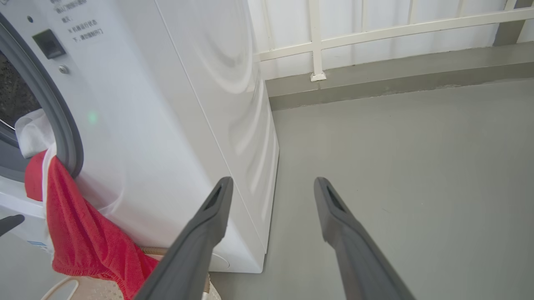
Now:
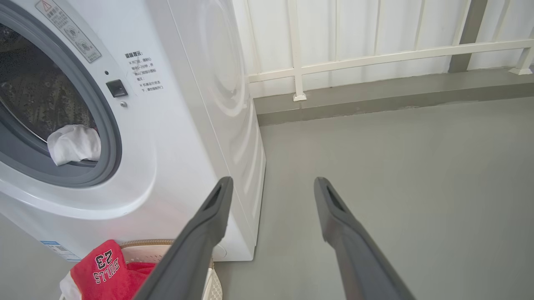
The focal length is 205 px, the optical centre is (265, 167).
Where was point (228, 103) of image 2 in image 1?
[228, 75]
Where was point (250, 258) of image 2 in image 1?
[258, 270]
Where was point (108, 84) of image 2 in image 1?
[36, 38]
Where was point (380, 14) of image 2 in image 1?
out of view
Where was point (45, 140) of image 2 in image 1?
[13, 127]
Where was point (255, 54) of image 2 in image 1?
[267, 27]
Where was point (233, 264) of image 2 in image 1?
[238, 276]
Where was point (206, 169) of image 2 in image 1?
[190, 165]
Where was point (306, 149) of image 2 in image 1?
[326, 136]
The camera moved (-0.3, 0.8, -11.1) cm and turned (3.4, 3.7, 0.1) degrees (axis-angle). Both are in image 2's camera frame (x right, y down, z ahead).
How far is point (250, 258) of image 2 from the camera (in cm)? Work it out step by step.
Match in image 1: (258, 270)
Lens distortion: small
Corrected for the turn = (258, 270) rotated by (-3.4, -3.7, -0.1) degrees = (244, 286)
Parallax in y = 286 - 258 = 28 px
Pixels from centre = 286 - 167 = 119 px
Depth = (focal length * move down - pixels from centre * move ahead) / parallax = (205 * 0.8 - 119 * (-11.1)) / 28 = (164 - (-1320.9)) / 28 = 1484.9 / 28 = 53.0 cm
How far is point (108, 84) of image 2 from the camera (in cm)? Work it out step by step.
Match in image 1: (36, 38)
Lens distortion: too large to triangulate
Depth by eye: about 27.5 cm
